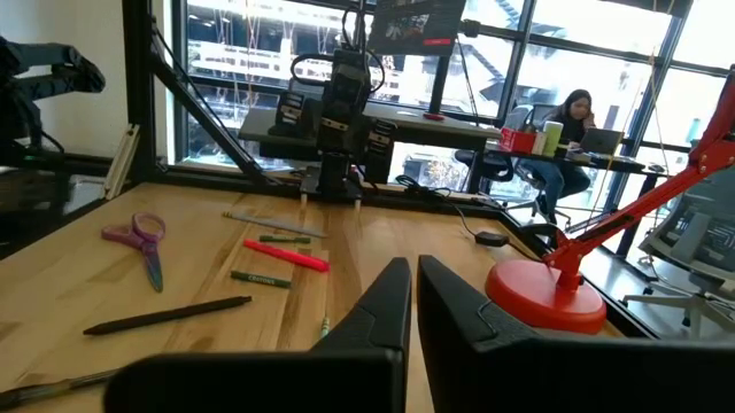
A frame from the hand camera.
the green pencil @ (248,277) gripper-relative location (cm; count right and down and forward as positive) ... -16.0, 17.5, 29.1
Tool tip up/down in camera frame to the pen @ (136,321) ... down
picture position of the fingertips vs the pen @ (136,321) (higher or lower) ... higher
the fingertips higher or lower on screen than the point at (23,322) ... higher
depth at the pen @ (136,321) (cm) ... 34.2
